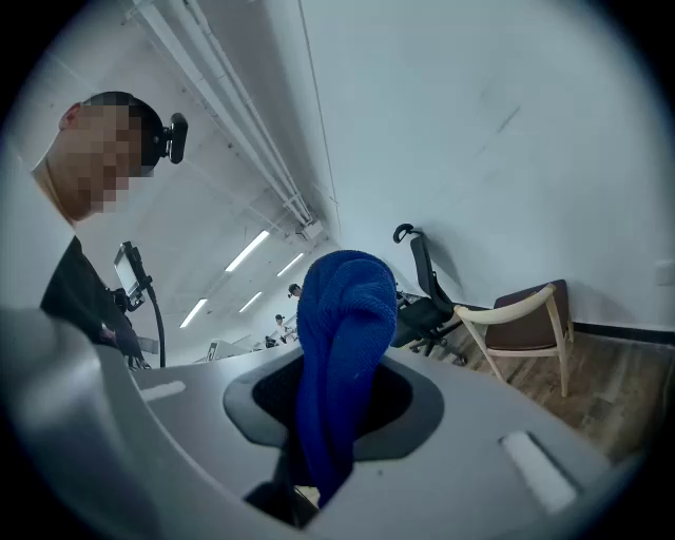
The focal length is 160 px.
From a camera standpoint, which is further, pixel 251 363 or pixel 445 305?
pixel 445 305

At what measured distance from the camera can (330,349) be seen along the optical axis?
0.074 metres

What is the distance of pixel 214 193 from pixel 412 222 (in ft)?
10.225

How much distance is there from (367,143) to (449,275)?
134.9cm

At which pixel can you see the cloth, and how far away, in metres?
(344, 347), 0.070 metres

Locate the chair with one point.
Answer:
(527, 322)

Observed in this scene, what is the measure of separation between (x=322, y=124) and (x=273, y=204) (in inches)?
104.27

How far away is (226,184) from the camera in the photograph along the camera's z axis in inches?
89.47

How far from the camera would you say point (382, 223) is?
180.2 cm

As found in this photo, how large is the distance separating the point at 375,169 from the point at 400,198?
31.7 centimetres

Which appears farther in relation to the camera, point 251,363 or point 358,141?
point 358,141

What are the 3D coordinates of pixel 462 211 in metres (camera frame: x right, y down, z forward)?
(0.723, -0.321, 0.765)

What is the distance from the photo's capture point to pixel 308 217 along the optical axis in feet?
13.152

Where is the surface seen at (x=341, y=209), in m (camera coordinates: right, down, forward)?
(0.046, -0.961, 2.584)

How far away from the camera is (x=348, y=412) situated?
0.066 meters

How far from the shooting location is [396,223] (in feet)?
5.096

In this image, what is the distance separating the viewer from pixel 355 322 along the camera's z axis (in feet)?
0.237

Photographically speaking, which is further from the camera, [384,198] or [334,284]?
[384,198]

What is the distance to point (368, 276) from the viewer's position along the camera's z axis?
0.267 ft
